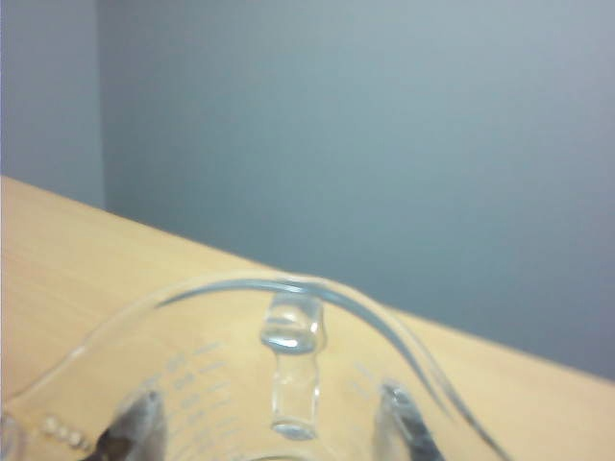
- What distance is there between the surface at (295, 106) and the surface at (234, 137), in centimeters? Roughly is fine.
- About 14 cm.
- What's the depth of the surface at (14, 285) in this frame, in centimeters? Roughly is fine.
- About 49 cm.
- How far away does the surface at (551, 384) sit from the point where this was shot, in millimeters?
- About 429 mm.
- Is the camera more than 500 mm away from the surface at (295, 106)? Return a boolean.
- True
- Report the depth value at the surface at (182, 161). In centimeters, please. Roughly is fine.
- About 88 cm.
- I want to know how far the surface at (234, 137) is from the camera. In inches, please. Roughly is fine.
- About 32 in.
